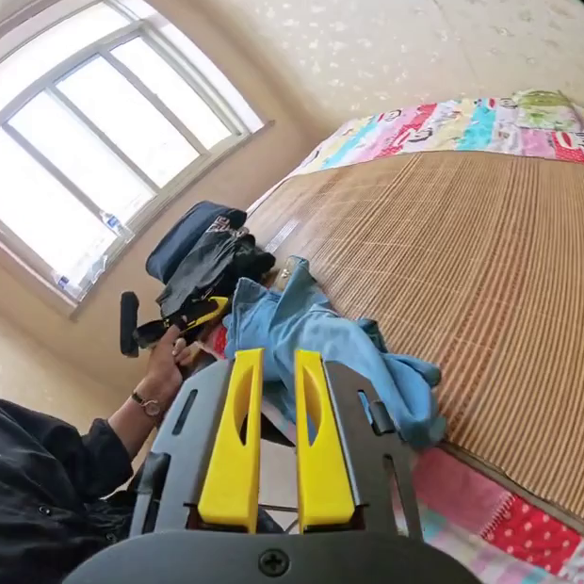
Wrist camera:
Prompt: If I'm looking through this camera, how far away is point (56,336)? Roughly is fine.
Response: The camera is 124 cm from point (56,336).

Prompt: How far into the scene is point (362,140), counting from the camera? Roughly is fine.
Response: The camera is 132 cm from point (362,140).

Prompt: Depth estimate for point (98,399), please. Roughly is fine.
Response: 128 cm from the camera.

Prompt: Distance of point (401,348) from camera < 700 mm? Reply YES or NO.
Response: YES

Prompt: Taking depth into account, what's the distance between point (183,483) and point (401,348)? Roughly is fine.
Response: About 40 cm, straight-line.

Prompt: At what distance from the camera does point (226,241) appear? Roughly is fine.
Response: Point (226,241) sits about 81 cm away.

